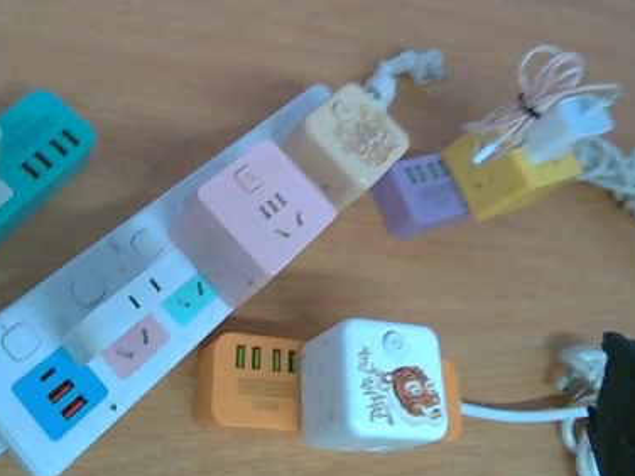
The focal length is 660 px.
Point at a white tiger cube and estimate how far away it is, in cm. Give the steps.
Position in the image: (370, 373)
Opposite edges: (301, 385), (443, 385)
Size in pixels = 443 - 301 = 142 px
Real size ≈ 7.4 cm
Depth = focal length · real size / size in pixels = 660 · 7.4 / 142 = 34.4 cm
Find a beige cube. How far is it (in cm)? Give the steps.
Position in the image: (348, 142)
Opposite edges: (316, 109), (378, 178)
Size in pixels = √((378 - 316)² + (178 - 109)²) = 93 px
Real size ≈ 5.4 cm
Depth = focal length · real size / size in pixels = 660 · 5.4 / 93 = 38.3 cm
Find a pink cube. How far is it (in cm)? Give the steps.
Position in the image: (257, 213)
Opposite edges: (213, 178), (288, 264)
Size in pixels = √((288 - 213)² + (264 - 178)²) = 114 px
Real size ≈ 5.8 cm
Depth = focal length · real size / size in pixels = 660 · 5.8 / 114 = 33.6 cm
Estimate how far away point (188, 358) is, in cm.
37.8
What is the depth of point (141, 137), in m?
0.438
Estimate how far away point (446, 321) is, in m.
0.461
